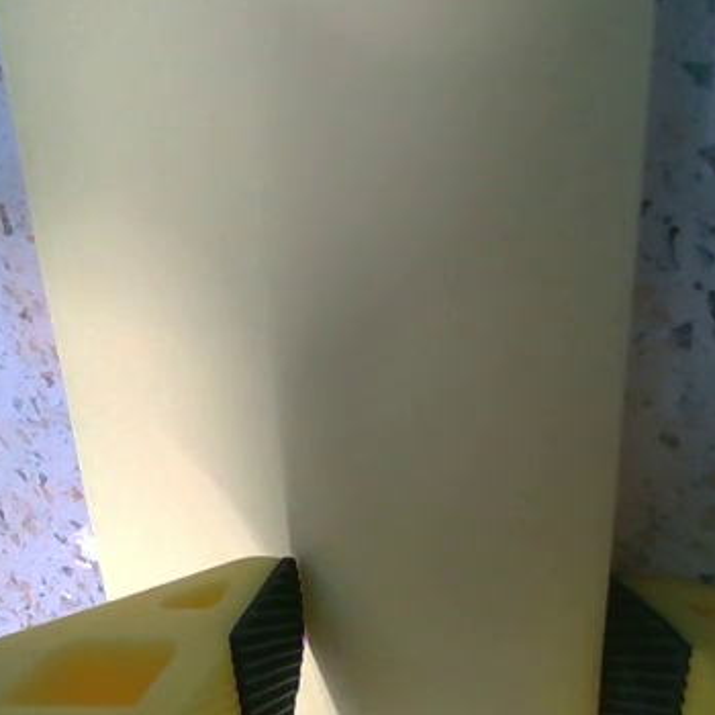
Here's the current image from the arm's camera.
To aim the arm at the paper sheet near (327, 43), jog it 1 centimeter to the left and 6 centimeters up.
